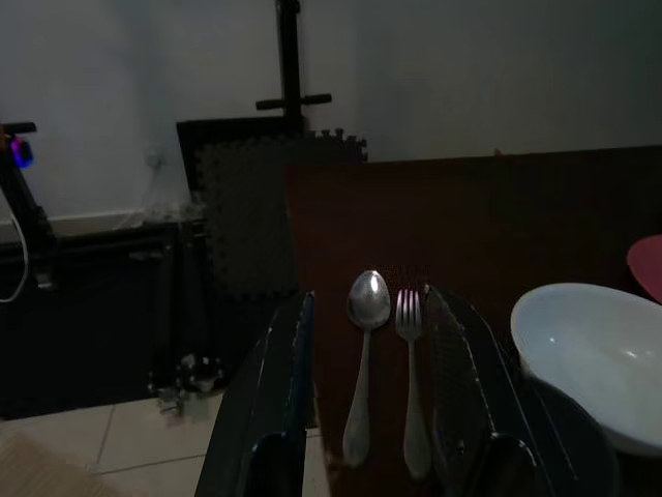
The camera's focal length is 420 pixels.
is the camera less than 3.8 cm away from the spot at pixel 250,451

no

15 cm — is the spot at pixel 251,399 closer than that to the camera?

yes

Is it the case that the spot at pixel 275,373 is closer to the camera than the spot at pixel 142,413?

yes

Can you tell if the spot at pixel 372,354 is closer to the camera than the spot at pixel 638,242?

yes

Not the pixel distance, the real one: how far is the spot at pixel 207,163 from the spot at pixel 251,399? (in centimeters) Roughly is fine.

132

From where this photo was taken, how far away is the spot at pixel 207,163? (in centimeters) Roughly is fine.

130

